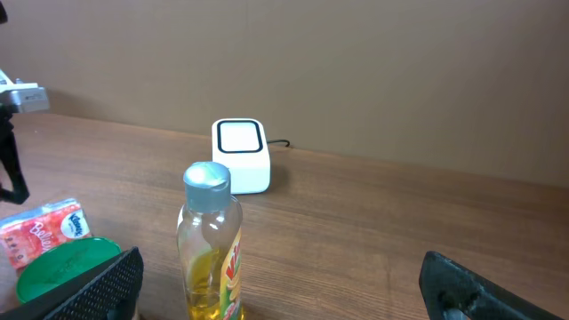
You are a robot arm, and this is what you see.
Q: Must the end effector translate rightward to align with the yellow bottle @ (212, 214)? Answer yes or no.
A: no
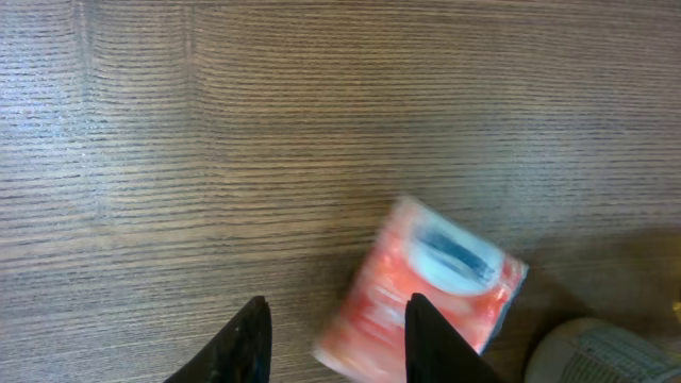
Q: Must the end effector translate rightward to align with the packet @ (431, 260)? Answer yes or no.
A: yes
